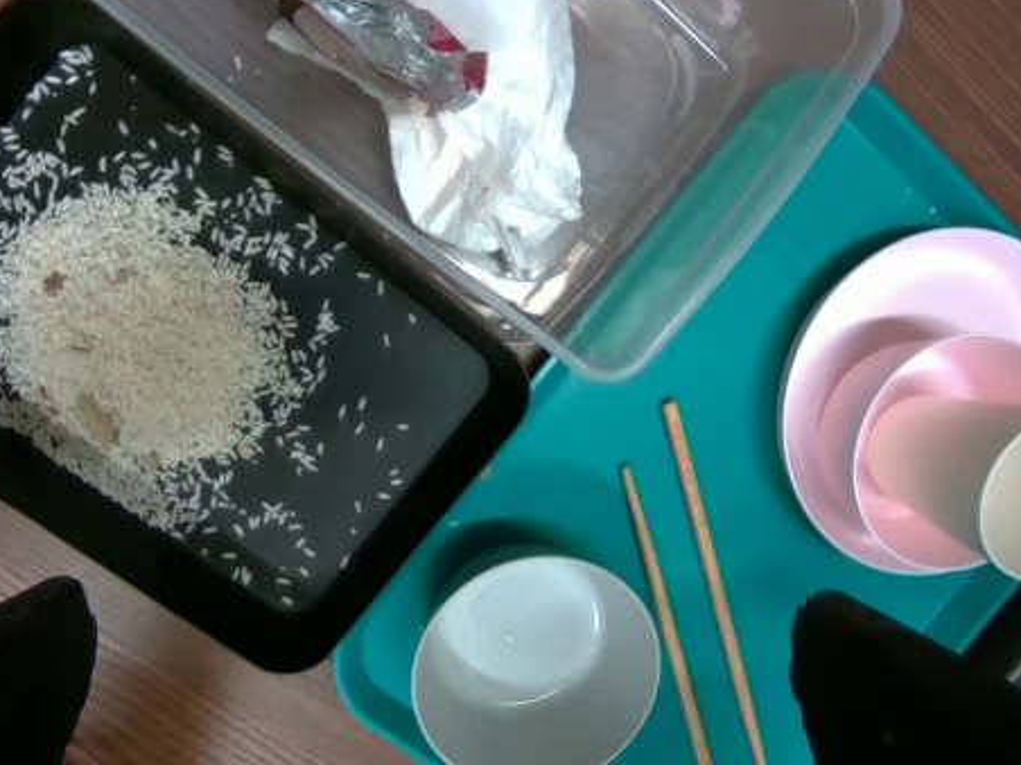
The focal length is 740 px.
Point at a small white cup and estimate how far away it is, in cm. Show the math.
Position in the image: (1010, 472)
Opposite edges: (989, 558), (1007, 408)
Size in pixels = √((1007 − 989)² + (558 − 408)²) = 151 px
Real size ≈ 6.7 cm
Depth = focal length × real size / size in pixels = 740 × 6.7 / 151 = 32.8 cm
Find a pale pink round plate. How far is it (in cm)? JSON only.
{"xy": [958, 280], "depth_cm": 38.7}
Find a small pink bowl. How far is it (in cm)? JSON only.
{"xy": [979, 368], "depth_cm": 36.3}
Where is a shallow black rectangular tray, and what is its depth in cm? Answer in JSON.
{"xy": [50, 21], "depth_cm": 31.5}
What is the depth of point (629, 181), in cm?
36.0
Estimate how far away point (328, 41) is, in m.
0.28
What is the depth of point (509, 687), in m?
0.39
